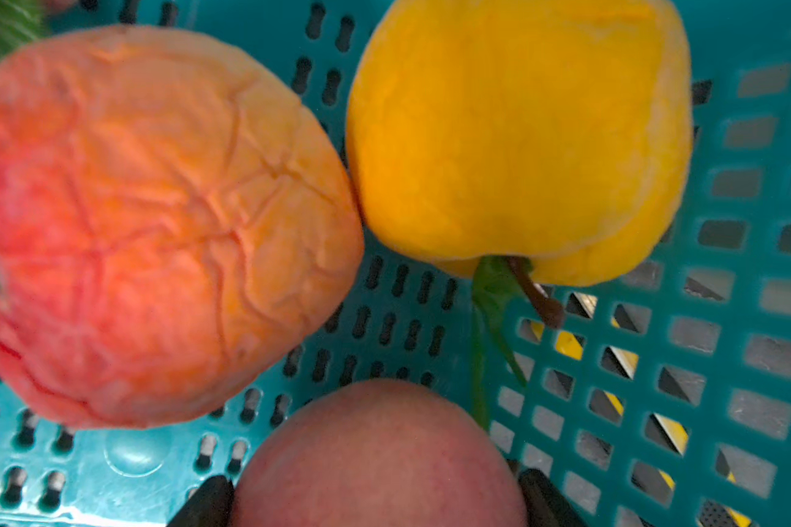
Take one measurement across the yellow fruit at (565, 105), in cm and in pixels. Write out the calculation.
True size ≈ 6.4 cm
Endpoints: (352, 85), (692, 117)
Size in the image = √((692 − 352)² + (117 − 85)²) = 342 px
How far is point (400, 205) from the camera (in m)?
0.081
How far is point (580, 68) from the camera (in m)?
0.066
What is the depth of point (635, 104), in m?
0.068
